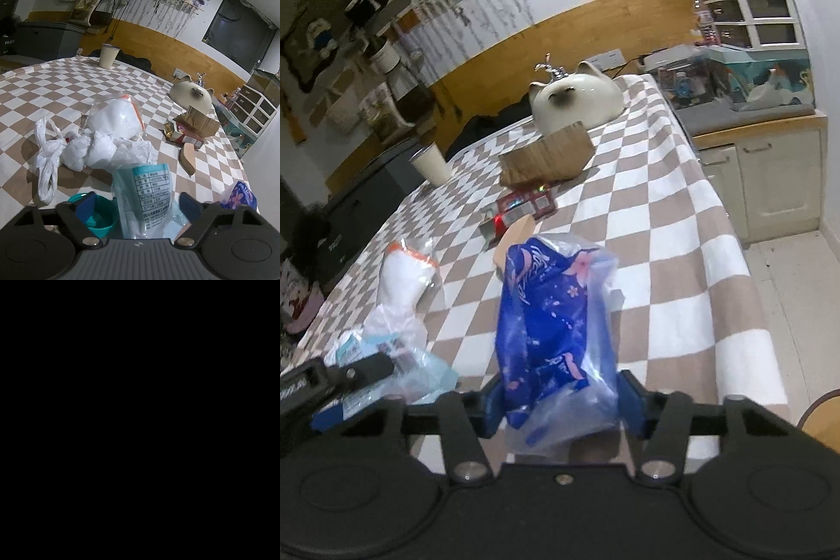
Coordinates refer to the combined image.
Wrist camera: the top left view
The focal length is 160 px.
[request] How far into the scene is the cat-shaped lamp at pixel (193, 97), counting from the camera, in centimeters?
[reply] 56.1cm
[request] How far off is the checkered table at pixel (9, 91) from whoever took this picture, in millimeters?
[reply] 259mm
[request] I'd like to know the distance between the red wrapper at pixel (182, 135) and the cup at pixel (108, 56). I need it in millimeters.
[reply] 495mm
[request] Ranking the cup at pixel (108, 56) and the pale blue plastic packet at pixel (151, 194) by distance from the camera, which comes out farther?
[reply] The cup
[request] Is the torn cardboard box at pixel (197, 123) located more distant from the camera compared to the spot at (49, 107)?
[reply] Yes
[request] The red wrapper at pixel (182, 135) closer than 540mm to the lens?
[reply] Yes
